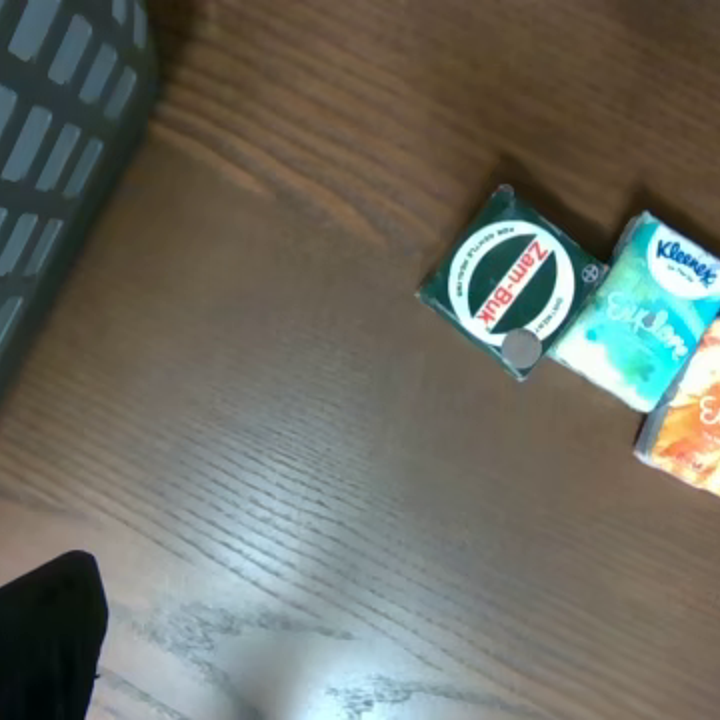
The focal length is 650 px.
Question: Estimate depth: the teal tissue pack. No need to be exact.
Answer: 28 centimetres

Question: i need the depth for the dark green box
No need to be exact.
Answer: 28 centimetres

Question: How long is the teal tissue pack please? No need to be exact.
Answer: 7 centimetres

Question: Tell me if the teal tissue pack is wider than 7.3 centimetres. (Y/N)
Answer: N

